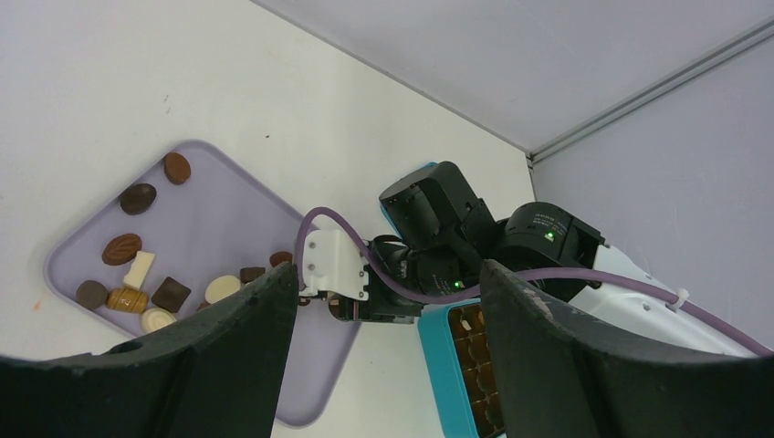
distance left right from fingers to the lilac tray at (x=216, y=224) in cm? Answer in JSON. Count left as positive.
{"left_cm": 19.7}

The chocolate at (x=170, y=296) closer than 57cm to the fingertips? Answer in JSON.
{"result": true}

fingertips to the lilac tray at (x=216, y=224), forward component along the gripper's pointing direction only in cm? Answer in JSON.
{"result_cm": 20.2}

